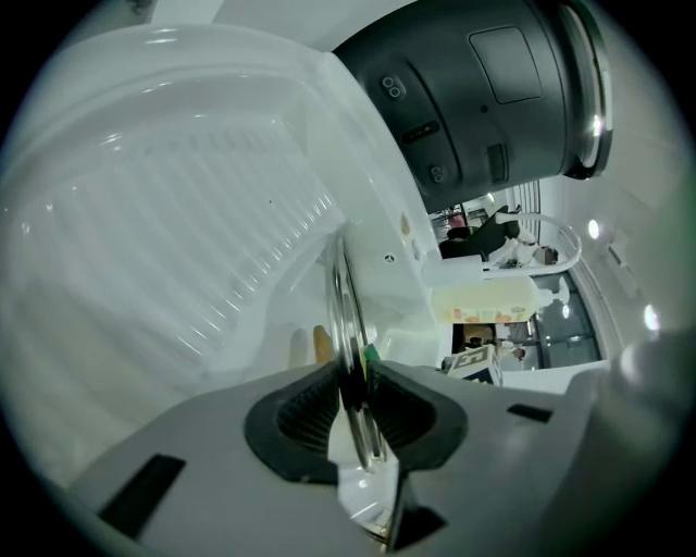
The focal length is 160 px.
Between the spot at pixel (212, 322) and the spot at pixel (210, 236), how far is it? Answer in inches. Roughly 2.2 in.
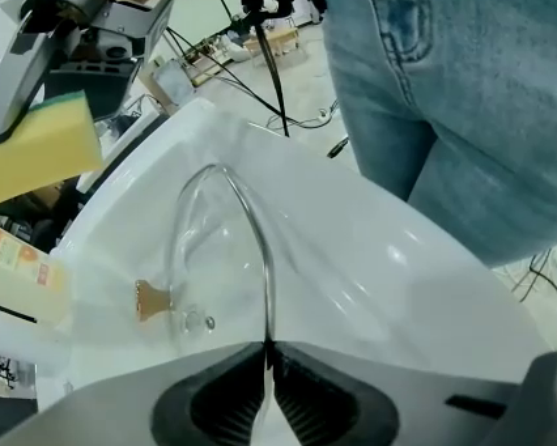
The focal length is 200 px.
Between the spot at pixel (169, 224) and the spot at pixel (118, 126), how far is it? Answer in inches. Roughly 33.0 in.
